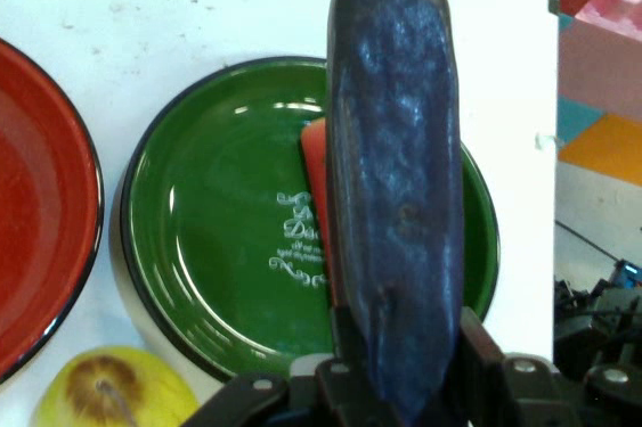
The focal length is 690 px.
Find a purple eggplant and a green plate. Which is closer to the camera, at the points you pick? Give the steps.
Purple eggplant: at (392, 182), depth ≈ 16.3 cm
Green plate: at (220, 272), depth ≈ 39.9 cm
Depths: 16.3 < 39.9
Closer: purple eggplant
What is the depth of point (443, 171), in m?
0.164
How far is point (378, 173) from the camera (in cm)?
16.3
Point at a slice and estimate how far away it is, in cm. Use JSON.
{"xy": [314, 182], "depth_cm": 42.3}
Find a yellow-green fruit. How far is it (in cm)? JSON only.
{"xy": [113, 419], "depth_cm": 28.3}
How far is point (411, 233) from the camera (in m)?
0.162
